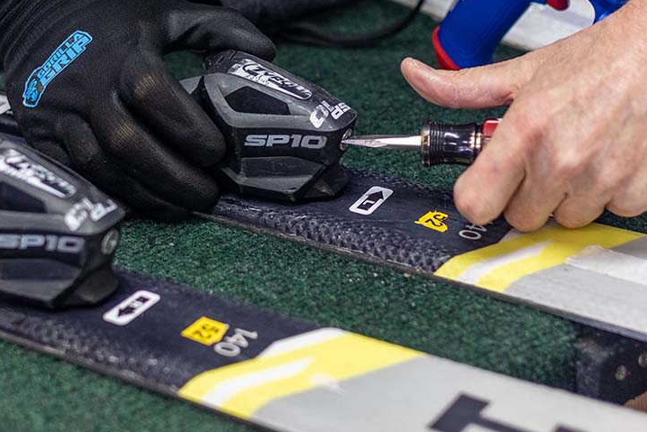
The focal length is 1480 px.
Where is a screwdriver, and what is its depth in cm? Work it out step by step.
Position in the image: (435, 142)
Edge pixels: (343, 143), (491, 136)
Size in the image = √((491 - 343)² + (143 - 136)²) = 148 px
Real size ≈ 8.0 cm
Distance = focal length × real size / size in the image = 1480 × 8.0 / 148 = 80.0 cm
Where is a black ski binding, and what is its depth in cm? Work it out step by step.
Position in the image: (274, 129)
Edge pixels: (205, 62), (341, 190)
Size in the image = √((341 - 205)² + (190 - 62)²) = 187 px
Real size ≈ 10.1 cm
Distance = focal length × real size / size in the image = 1480 × 10.1 / 187 = 79.9 cm
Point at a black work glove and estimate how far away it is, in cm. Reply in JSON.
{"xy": [107, 73], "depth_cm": 80.4}
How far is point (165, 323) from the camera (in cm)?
71.8
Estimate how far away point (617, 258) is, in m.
0.768
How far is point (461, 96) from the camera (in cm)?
79.7
